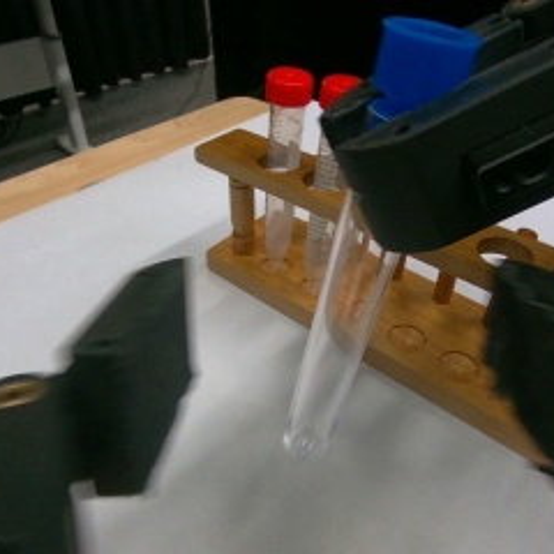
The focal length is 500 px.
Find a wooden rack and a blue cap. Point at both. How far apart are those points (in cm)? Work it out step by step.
Wooden rack: at (423, 352), depth ≈ 25.4 cm
Blue cap: at (428, 51), depth ≈ 7.9 cm
Difference in the image plane ≈ 8.6 cm
Depth difference = 25.4 − 7.9 = 17.5 cm
Straight-line distance = √(difference in the image plane² + depth difference²) = √(8.6² + 17.5²) = 19.5 cm
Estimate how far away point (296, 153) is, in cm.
24.8
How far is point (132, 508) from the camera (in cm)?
20.5
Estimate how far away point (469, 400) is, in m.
0.232
